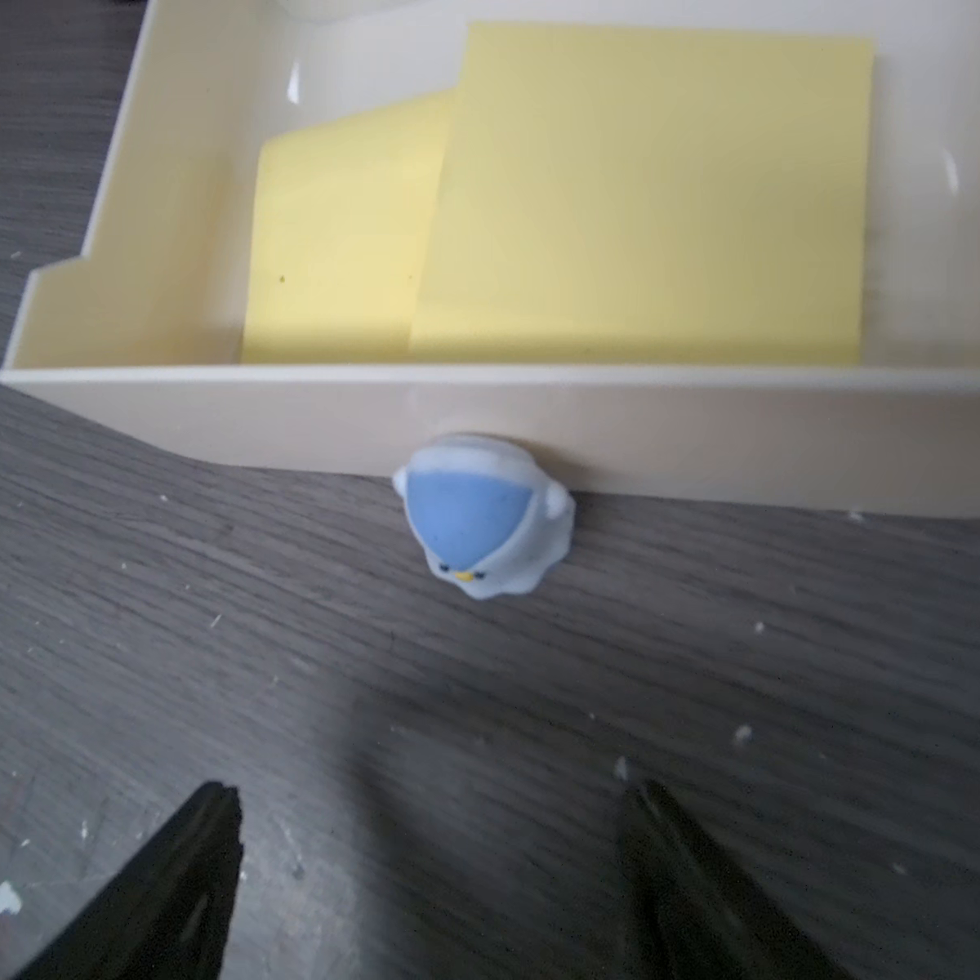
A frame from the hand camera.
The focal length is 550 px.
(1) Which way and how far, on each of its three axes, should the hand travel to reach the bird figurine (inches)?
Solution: right by 0.3 inches, up by 1.9 inches and forward by 0.4 inches
